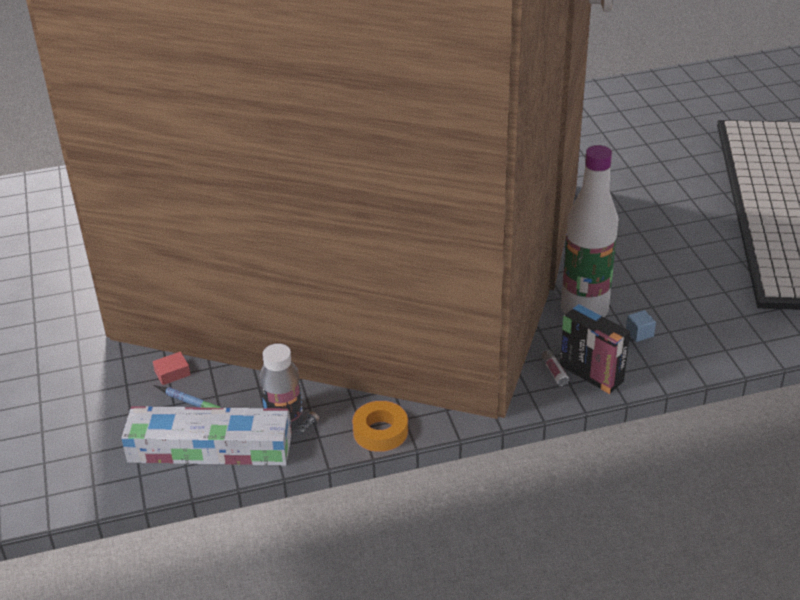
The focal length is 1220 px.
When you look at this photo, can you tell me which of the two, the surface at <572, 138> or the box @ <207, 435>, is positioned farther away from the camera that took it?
The surface at <572, 138>
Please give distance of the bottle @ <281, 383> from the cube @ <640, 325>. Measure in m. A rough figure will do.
Roughly 0.4 metres
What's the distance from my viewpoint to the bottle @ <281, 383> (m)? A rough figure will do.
Roughly 1.3 metres
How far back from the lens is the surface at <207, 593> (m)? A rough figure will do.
Roughly 2.0 metres
